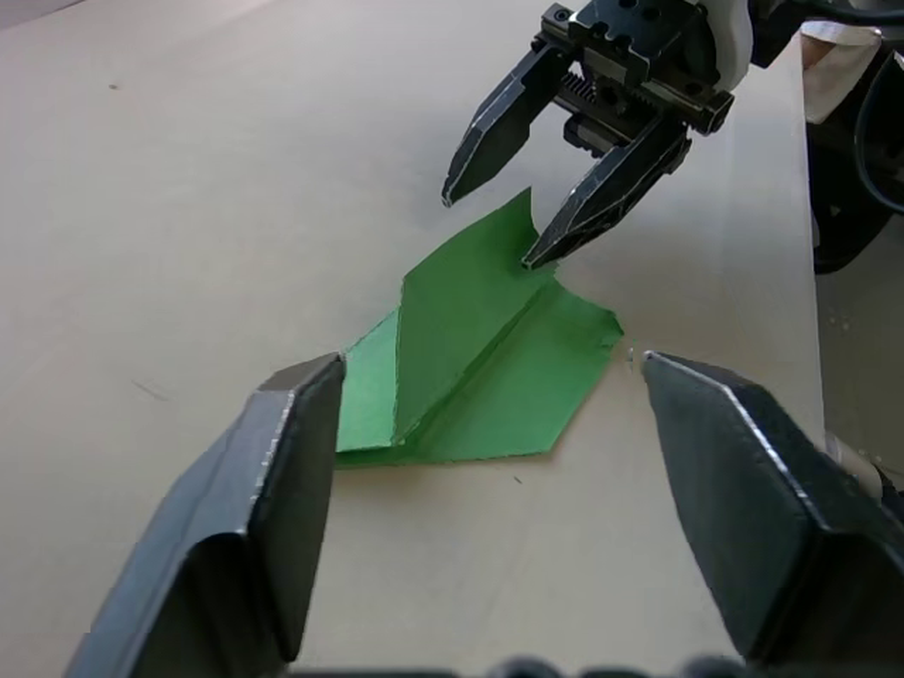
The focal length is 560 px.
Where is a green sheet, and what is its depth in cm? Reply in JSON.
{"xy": [488, 356], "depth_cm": 20.4}
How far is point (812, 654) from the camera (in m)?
0.063
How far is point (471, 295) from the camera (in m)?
0.204
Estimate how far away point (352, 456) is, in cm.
16.8
